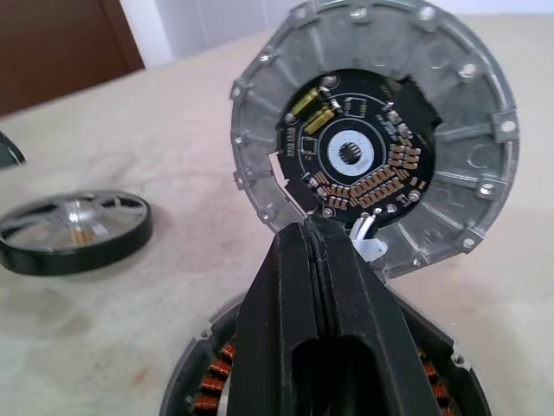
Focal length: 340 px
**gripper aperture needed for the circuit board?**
1.9 in

